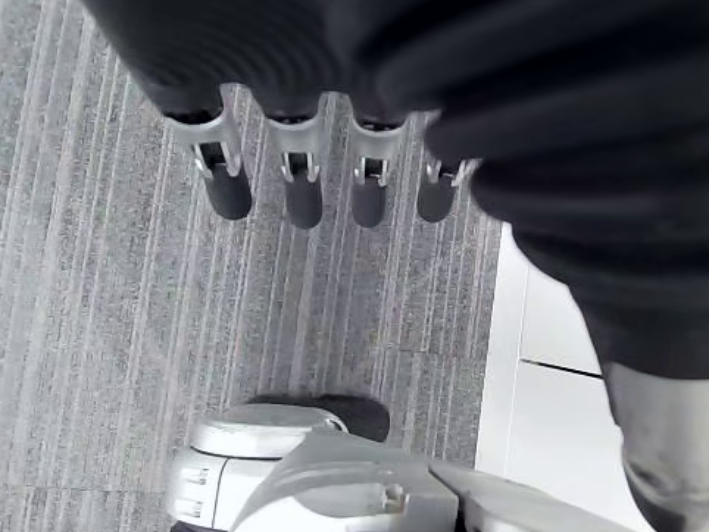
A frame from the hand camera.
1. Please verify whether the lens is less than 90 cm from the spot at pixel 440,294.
Yep
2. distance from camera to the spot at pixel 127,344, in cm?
59.3 cm
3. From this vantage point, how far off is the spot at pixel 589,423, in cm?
38.1 cm
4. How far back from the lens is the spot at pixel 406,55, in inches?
2.5 in
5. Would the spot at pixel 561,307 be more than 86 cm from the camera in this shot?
Nope
